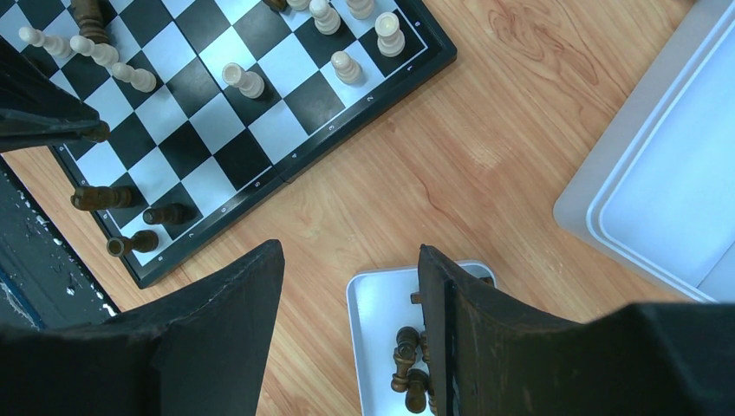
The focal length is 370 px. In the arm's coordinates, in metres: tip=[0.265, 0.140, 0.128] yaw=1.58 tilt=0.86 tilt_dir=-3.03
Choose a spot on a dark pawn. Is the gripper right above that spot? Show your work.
Dark pawn: pixel (141, 243)
Going straight down, the gripper lands at: (377, 227)
Gap right in the picture ≈ -0.165 m
Gap up in the picture ≈ -0.009 m
Picture right, in the arm's axes = (cos(yaw), sin(yaw)) = (cos(1.58), sin(1.58)) = (-0.009, 1.000)
Picture up, in the arm's axes = (-sin(yaw), cos(yaw)) = (-1.000, -0.009)
Move = gap right · picture right + gap up · picture up = -0.165 · (-0.009, 1.000) + (-0.009) · (-1.000, -0.009) = (0.010, -0.165) m
Goal = tip + move = (0.265, 0.140) + (0.010, -0.165) = (0.275, -0.025) m
Distance to move = √(0.010² + (-0.165)²) = 0.165 m
Lined up (within 0.02 m)? 0.165 ≥ 0.02, so no
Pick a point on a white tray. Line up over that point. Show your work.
White tray: pixel (381, 309)
Going straight down, the gripper lands at: (377, 227)
Gap right in the picture ≈ 0.002 m
Gap up in the picture ≈ -0.059 m
Picture right, in the arm's axes = (cos(yaw), sin(yaw)) = (cos(1.58), sin(1.58)) = (-0.009, 1.000)
Picture up, in the arm's axes = (-sin(yaw), cos(yaw)) = (-1.000, -0.009)
Move = gap right · picture right + gap up · picture up = 0.002 · (-0.009, 1.000) + (-0.059) · (-1.000, -0.009) = (0.059, 0.003) m
Goal = tip + move = (0.265, 0.140) + (0.059, 0.003) = (0.324, 0.143) m
Distance to move = √(0.059² + 0.003²) = 0.059 m
Lined up to begin with (within 0.02 m)? 0.059 ≥ 0.02, so no
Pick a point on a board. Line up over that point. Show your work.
Board: pixel (205, 149)
Going straight down, the gripper lands at: (377, 227)
Gap right in the picture ≈ -0.120 m
Gap up in the picture ≈ 0.056 m
Picture right, in the arm's axes = (cos(yaw), sin(yaw)) = (cos(1.58), sin(1.58)) = (-0.009, 1.000)
Picture up, in the arm's axes = (-sin(yaw), cos(yaw)) = (-1.000, -0.009)
Move = gap right · picture right + gap up · picture up = -0.120 · (-0.009, 1.000) + 0.056 · (-1.000, -0.009) = (-0.055, -0.121) m
Goal = tip + move = (0.265, 0.140) + (-0.055, -0.121) = (0.210, 0.019) m
Distance to move = √((-0.055)² + (-0.121)²) = 0.133 m
Lined up to begin with (within 0.02 m)? 0.133 ≥ 0.02, so no
